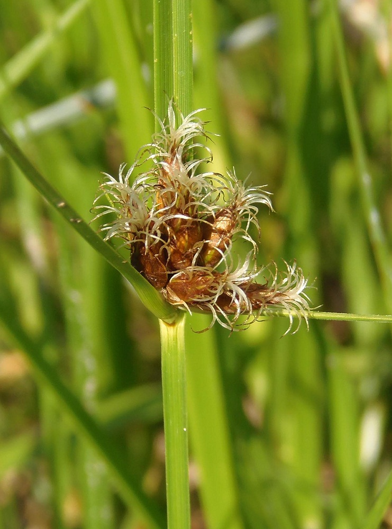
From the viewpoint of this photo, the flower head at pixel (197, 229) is 0.11 m away.
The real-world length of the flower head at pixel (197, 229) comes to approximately 0.03 m.
